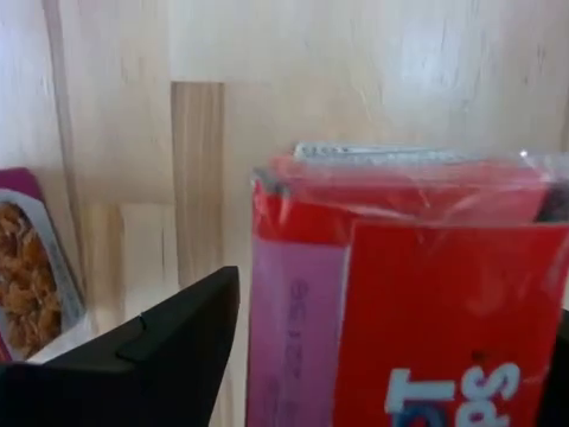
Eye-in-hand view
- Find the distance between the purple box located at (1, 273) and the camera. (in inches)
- 5.9 inches.
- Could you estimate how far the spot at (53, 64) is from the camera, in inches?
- 6.5 inches.
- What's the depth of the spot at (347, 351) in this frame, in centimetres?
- 5.5 centimetres.
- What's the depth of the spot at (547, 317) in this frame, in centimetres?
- 5.3 centimetres.
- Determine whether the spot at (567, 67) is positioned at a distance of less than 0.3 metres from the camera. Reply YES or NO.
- YES.
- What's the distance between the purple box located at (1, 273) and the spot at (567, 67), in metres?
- 0.234 metres.
